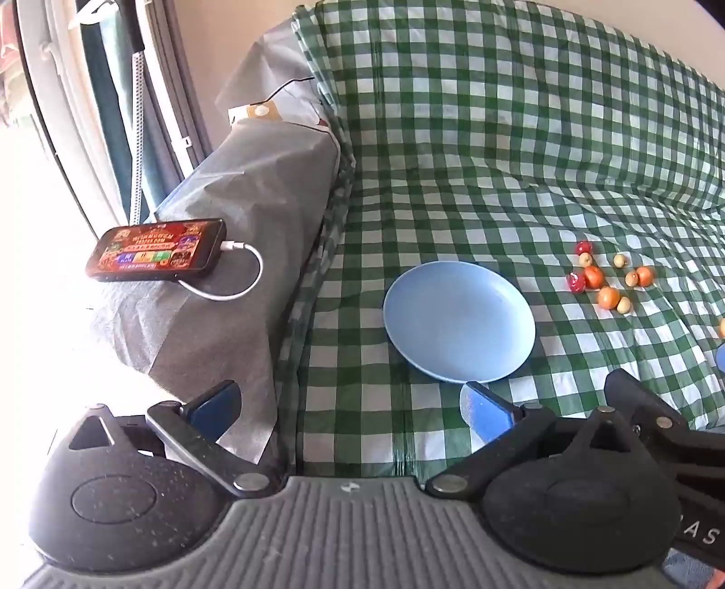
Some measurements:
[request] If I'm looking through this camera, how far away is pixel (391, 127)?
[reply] ~642 mm
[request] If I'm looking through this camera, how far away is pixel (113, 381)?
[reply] ~231 mm
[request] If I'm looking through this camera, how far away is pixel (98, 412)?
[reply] ~77 mm
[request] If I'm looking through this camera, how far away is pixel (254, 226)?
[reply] ~362 mm
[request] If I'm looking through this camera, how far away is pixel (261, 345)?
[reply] ~301 mm
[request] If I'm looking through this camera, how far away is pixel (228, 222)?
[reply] ~348 mm
